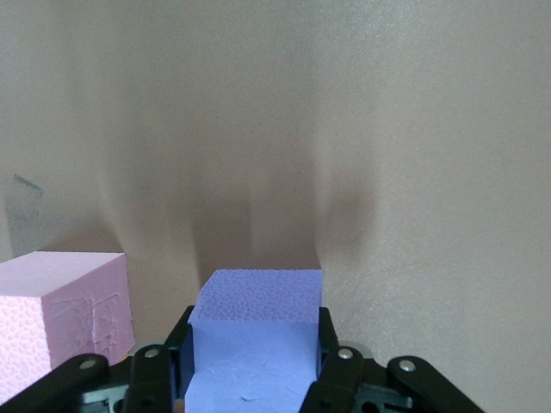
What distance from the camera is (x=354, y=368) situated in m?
0.107

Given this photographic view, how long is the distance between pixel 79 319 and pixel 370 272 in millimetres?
148

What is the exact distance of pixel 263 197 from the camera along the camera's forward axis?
182 millimetres

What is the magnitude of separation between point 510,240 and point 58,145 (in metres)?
0.252

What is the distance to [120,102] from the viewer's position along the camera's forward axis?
18.1cm

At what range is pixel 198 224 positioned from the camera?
18.8 cm

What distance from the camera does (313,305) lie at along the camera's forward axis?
0.151 m

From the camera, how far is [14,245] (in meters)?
0.204

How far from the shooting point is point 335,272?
0.604 feet

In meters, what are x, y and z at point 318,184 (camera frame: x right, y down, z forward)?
(0.022, -0.014, 0.177)

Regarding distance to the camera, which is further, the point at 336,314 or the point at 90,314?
the point at 336,314

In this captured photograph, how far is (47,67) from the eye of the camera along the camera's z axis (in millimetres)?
182

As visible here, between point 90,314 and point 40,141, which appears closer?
point 90,314

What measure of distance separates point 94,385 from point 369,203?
0.140 m

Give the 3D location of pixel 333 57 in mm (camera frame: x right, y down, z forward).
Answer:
(28, -76, 165)

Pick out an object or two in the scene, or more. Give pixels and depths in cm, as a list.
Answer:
- purple block (255,340): 14.1 cm

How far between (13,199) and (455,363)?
27.5cm
